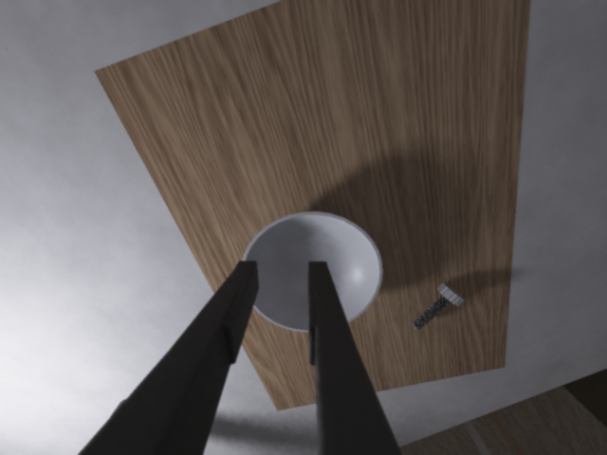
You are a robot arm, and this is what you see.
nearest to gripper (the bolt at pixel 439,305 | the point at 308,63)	the point at 308,63
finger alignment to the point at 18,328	left by 379 mm, down by 181 mm
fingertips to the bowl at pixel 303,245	155 mm
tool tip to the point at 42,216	313 mm
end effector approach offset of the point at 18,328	142 mm
